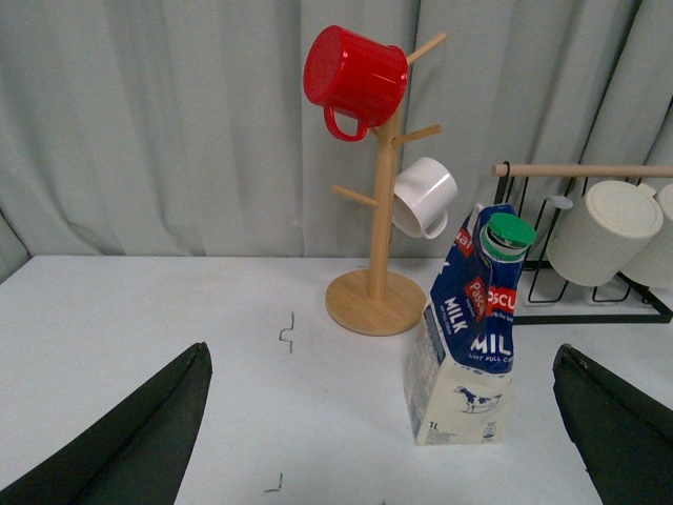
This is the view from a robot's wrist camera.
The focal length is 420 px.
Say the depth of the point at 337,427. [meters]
0.386 meters

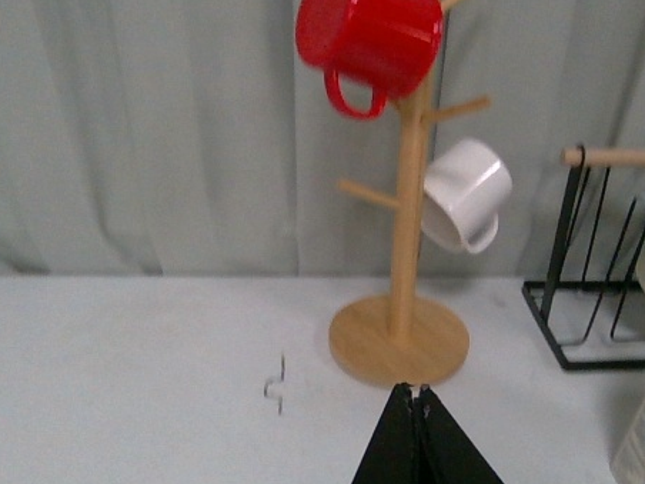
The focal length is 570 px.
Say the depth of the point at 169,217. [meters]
0.567 meters

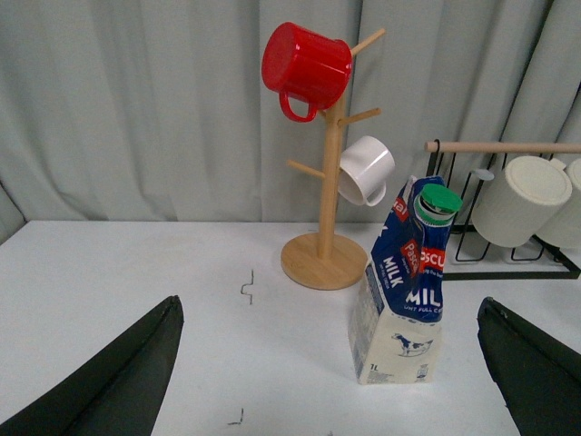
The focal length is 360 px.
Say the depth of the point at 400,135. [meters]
0.526 meters

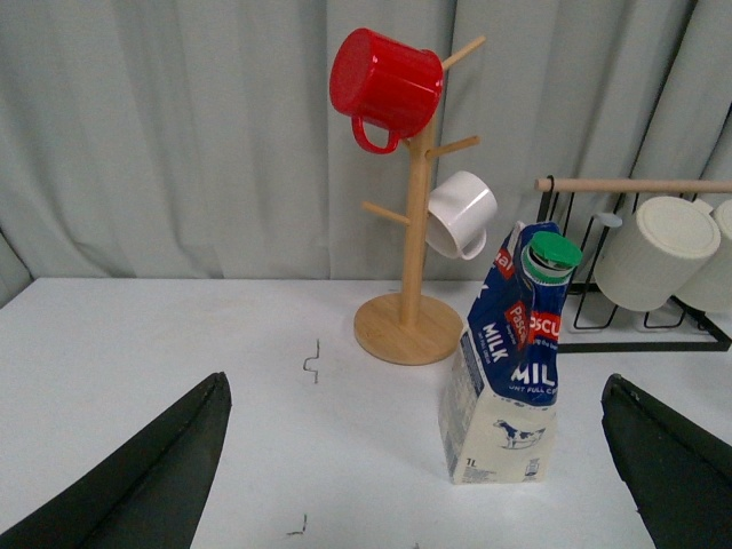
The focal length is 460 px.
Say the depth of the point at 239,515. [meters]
0.345 meters

